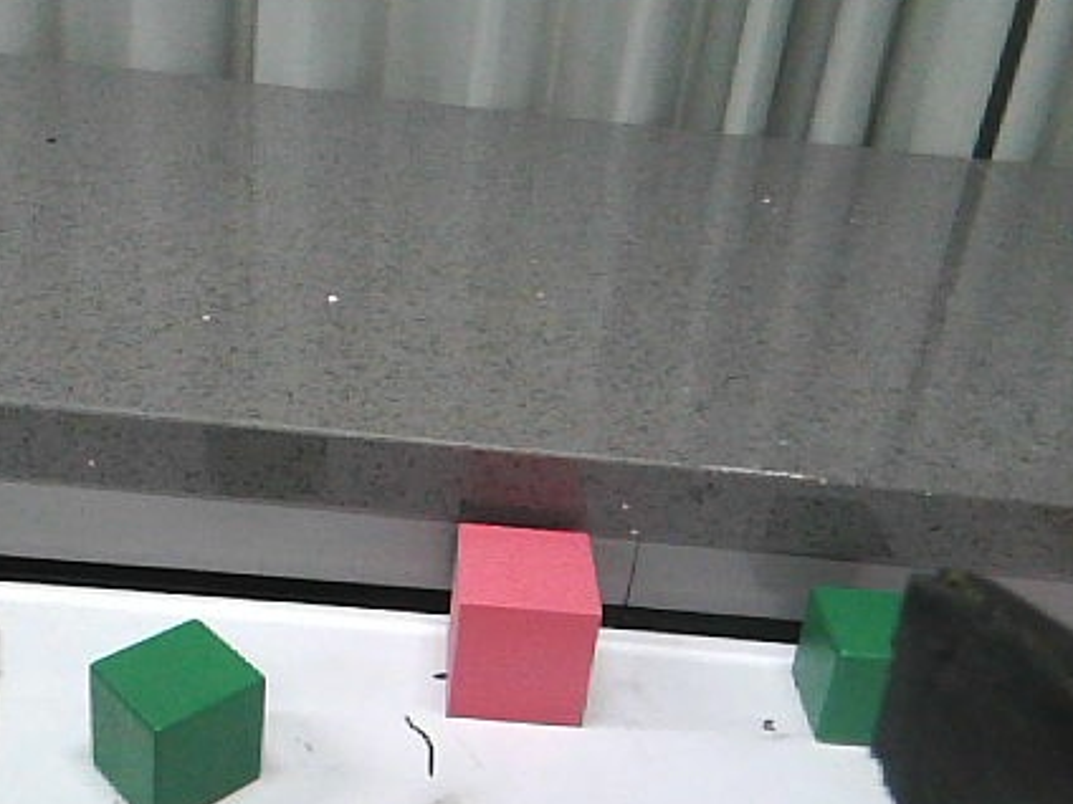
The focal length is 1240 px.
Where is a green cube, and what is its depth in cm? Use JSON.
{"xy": [175, 699], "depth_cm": 45.7}
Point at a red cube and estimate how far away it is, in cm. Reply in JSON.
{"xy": [525, 610], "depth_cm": 50.7}
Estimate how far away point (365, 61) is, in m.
1.153
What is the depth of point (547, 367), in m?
0.639
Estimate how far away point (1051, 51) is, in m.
1.119
